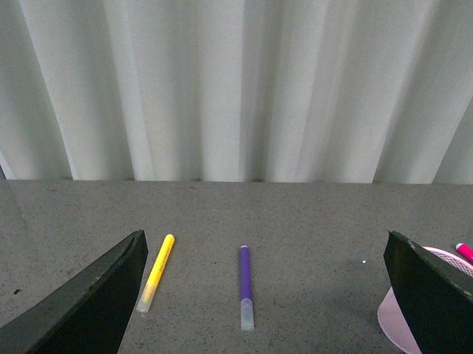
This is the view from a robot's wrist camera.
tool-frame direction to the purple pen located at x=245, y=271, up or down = down
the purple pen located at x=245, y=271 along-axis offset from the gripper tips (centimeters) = 22
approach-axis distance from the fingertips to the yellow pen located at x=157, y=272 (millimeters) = 214
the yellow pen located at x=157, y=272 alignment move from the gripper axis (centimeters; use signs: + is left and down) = +12, +25
